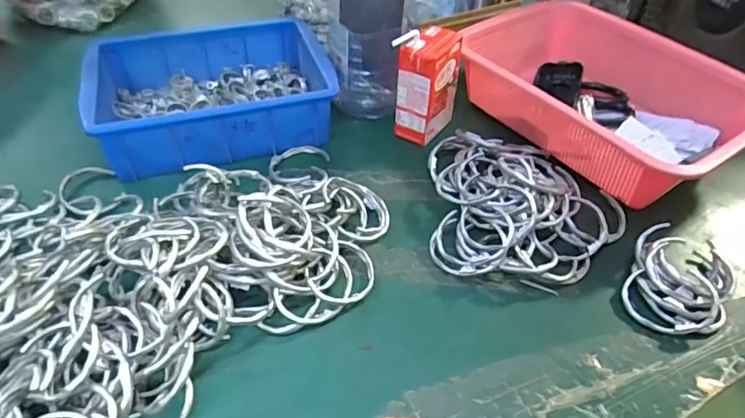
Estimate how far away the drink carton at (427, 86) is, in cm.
53.7
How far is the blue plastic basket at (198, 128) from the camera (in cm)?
54.8
